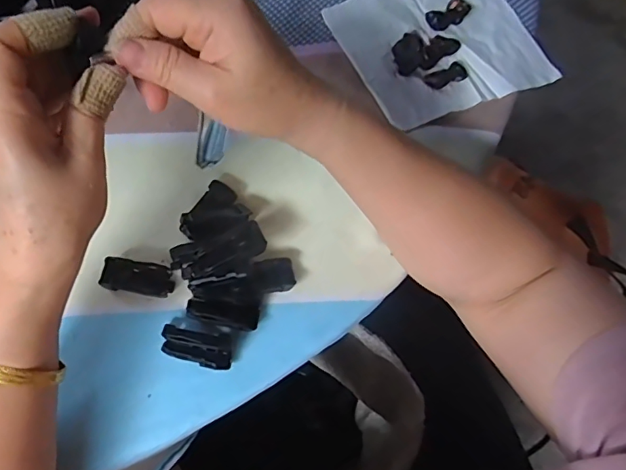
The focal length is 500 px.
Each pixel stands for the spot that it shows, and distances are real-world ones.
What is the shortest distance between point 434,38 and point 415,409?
0.330m

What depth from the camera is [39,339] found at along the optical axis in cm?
22.6

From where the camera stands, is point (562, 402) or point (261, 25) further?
point (562, 402)

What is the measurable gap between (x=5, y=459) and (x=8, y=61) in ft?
0.603

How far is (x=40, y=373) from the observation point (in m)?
0.231

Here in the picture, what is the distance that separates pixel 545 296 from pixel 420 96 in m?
0.182

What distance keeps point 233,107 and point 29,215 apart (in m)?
0.106

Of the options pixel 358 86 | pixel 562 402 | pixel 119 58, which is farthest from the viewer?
pixel 358 86

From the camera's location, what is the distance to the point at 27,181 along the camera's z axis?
0.200 metres

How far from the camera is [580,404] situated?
0.961ft

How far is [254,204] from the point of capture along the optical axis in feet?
1.201

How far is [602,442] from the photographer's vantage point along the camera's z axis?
27.5 cm

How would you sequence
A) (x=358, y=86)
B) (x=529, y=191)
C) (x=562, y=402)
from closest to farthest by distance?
1. (x=562, y=402)
2. (x=358, y=86)
3. (x=529, y=191)

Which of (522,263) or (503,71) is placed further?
(503,71)

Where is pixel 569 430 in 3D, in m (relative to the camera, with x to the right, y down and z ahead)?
(0.135, 0.106, 0.301)

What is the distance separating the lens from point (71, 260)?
222 millimetres

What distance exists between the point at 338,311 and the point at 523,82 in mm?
258

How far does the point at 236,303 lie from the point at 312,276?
61 millimetres

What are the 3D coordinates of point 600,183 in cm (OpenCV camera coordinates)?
(75.6, -14.3, 150.3)

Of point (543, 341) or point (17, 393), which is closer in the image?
point (17, 393)

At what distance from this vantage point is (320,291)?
1.166 feet

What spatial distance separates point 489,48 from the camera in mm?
460

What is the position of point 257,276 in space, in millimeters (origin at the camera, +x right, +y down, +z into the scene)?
(-39, 28, 334)
